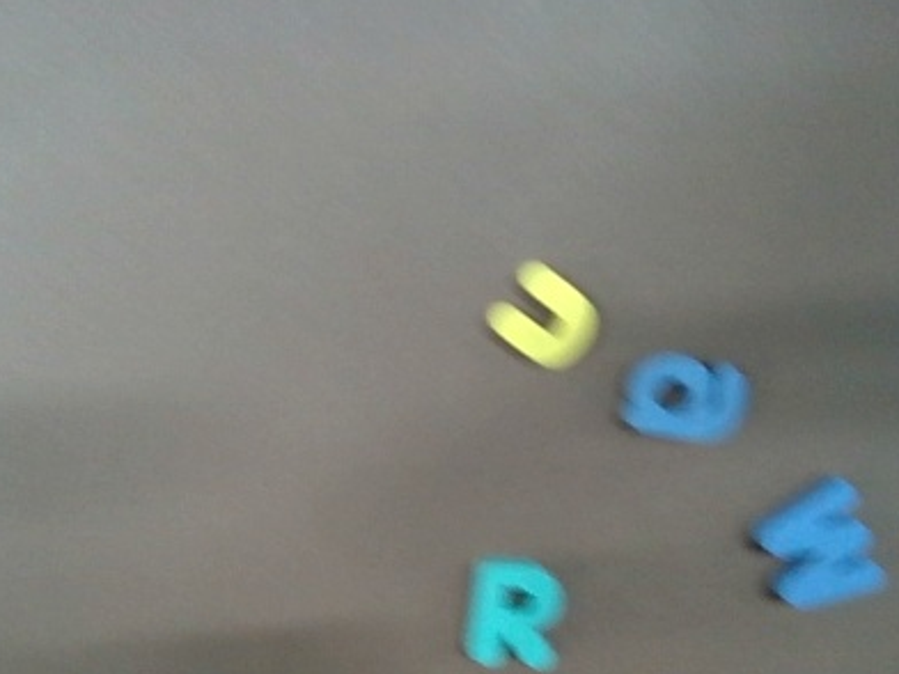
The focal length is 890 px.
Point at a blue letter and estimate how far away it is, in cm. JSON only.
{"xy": [519, 599], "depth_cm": 28.2}
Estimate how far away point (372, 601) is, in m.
0.28
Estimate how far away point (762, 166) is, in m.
0.25
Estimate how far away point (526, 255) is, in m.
0.26
